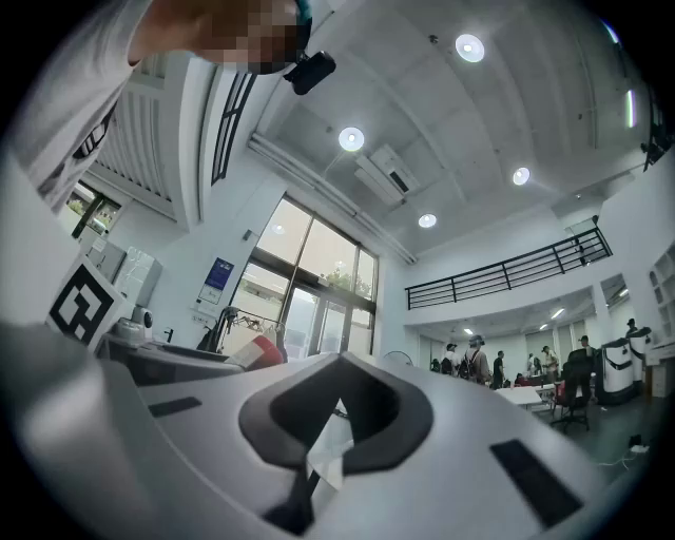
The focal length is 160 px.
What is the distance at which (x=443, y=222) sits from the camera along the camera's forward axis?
4.986 meters

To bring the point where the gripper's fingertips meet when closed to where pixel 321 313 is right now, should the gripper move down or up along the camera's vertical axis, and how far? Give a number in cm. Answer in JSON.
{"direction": "down", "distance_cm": 81.5}

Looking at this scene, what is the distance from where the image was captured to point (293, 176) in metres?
3.330

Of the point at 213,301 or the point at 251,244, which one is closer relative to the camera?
the point at 213,301

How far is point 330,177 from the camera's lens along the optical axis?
433.1cm

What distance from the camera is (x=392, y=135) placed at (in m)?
3.224

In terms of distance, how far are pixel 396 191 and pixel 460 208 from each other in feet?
8.898

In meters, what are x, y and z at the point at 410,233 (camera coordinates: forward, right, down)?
(5.845, 2.694, -1.571)

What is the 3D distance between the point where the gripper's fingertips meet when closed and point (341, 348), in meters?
3.716

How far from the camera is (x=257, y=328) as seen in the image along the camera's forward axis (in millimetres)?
2274

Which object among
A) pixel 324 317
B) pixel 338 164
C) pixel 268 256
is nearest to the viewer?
pixel 268 256

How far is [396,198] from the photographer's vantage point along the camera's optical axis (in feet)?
13.121

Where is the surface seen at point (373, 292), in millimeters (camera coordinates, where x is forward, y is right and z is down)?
(4759, 971, 578)

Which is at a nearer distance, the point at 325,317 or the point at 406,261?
the point at 325,317

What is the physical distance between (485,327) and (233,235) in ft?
25.421

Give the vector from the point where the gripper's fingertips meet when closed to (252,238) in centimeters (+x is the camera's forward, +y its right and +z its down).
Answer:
(244.5, -156.3, -66.6)

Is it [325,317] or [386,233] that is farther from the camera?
[386,233]

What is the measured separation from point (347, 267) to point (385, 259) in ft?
4.817

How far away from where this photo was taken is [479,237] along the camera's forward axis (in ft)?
12.845

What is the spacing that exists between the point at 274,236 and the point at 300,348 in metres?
2.336

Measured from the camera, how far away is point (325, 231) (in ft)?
13.738

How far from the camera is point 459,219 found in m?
4.497

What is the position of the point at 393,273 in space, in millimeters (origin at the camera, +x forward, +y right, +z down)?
(5088, 1710, 0)

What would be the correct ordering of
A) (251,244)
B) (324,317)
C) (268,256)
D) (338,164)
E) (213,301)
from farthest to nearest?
(338,164) > (324,317) > (268,256) > (251,244) > (213,301)

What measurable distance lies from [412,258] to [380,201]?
7.544 ft

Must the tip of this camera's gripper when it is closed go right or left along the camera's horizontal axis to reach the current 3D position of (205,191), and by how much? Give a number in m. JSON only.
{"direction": "left", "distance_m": 1.880}

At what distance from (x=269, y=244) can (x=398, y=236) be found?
180.86 inches
